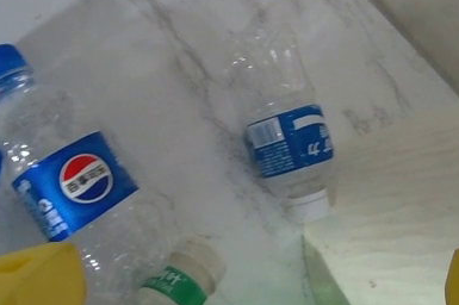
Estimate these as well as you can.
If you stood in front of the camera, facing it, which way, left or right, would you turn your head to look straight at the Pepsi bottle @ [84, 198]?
right
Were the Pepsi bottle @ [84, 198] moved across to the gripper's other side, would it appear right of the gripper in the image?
yes
